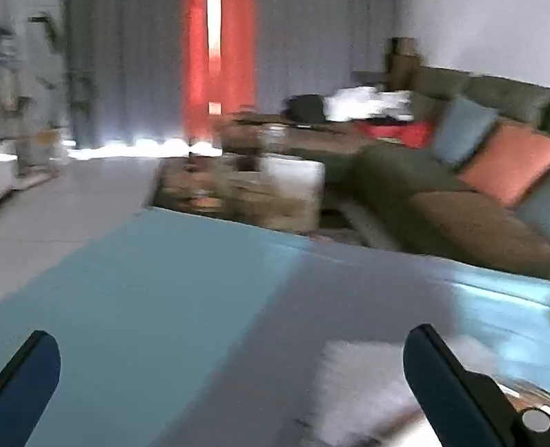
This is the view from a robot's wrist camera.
Looking through the camera, the point at (53, 246) is about 6.6 feet away.
Measured from the camera, the point at (522, 285) is 1.3 feet away.
Relative to the camera, the point at (5, 261) sits at a depth of 6.0 feet.
